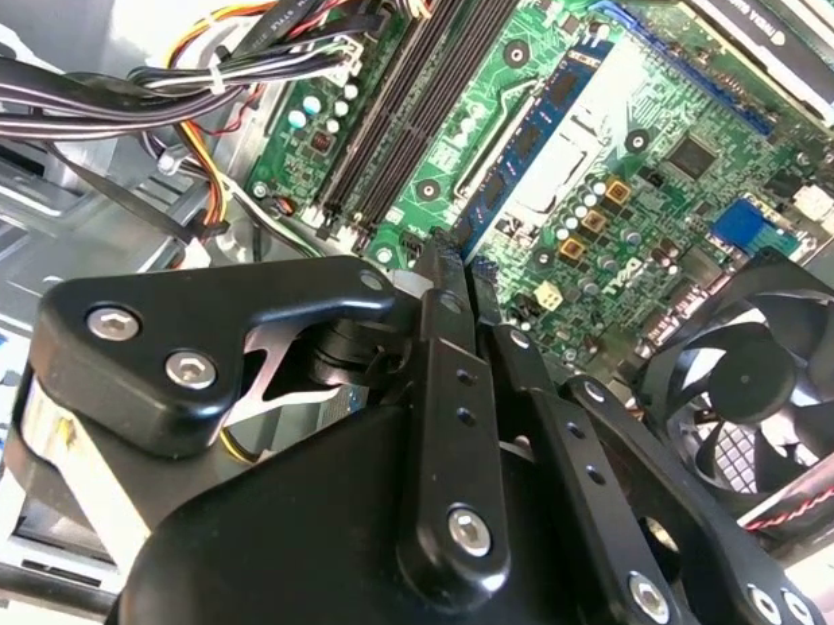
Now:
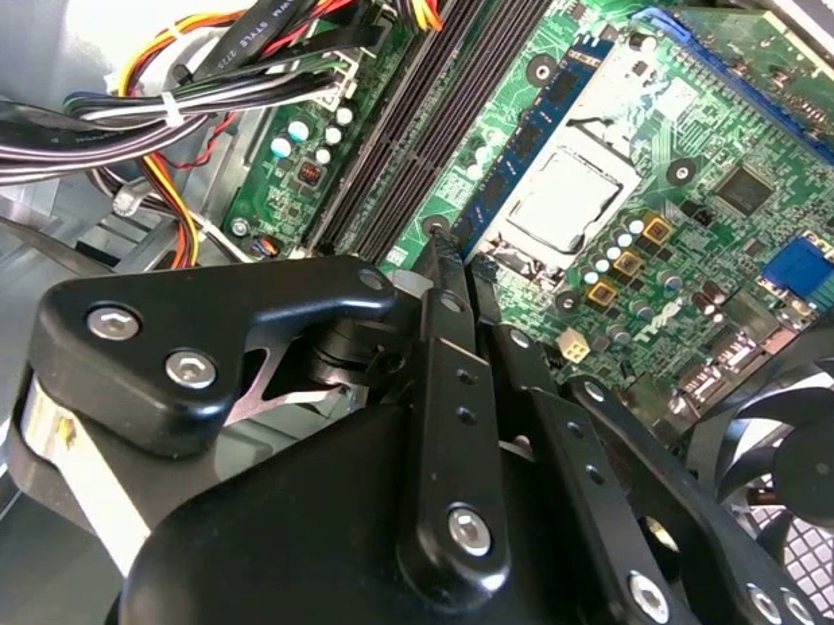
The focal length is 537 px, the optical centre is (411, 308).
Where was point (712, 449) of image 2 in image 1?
[664, 376]
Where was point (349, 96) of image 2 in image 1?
[355, 74]
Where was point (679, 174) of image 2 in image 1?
[635, 143]
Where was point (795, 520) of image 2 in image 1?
[725, 424]
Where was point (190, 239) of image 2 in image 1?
[220, 197]
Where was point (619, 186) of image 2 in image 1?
[583, 153]
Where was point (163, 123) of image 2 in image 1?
[209, 91]
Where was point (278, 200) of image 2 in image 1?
[293, 165]
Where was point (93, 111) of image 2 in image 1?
[153, 81]
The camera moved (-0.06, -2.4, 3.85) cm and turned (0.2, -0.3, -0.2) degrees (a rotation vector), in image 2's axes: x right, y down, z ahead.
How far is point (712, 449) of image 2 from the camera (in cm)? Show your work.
In image 1: (664, 376)
Lens distortion: small
With the camera's turn undone = (664, 376) rotated by (-0.2, 0.3, 0.2) degrees = (667, 379)
Shift in y = 379 - 449 = -70 px
Pixels from centre = 379 - 308 = 71 px
Depth = (focal length × move down - pixels from centre × move ahead) / shift = (537 × (-2.4) - 71 × 3.85) / (-70) = (-1288.8 - 273.35) / (-70) = -1562.15 / (-70) = 22.3 cm
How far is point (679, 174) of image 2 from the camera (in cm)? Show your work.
In image 1: (635, 143)
Lens distortion: small
With the camera's turn undone = (635, 143) rotated by (-0.2, 0.3, 0.2) degrees = (639, 145)
Shift in x = 639 - 679 = -40 px
Pixels from centre = 639 - 411 = 228 px
Depth = (focal length × move right - pixels from centre × move ahead) / shift = (537 × (-0.06) - 228 × 3.85) / (-40) = (-32.22 - 877.8) / (-40) = -910.02 / (-40) = 22.8 cm
